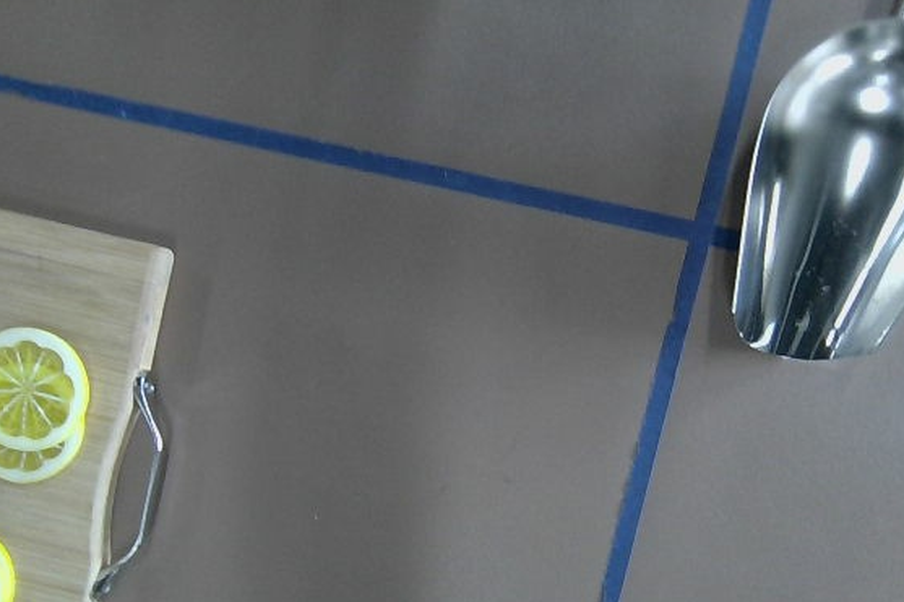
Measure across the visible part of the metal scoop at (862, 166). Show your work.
Physical size ≈ 14.5 cm
Edges: (835, 357), (883, 20)
Apparent size = √((883 − 835)² + (357 − 20)²) = 340 px
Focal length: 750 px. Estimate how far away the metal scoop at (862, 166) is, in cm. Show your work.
Distance = focal length × physical size ÷ apparent size = 750 × 14.5 ÷ 340 = 32.0 cm
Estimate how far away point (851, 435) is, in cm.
36.3
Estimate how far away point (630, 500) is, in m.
0.370
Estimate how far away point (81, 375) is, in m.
0.358
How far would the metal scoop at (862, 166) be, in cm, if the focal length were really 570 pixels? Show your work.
Distance = focal length × physical size ÷ apparent size = 570 × 14.5 ÷ 340 = 24.3 cm
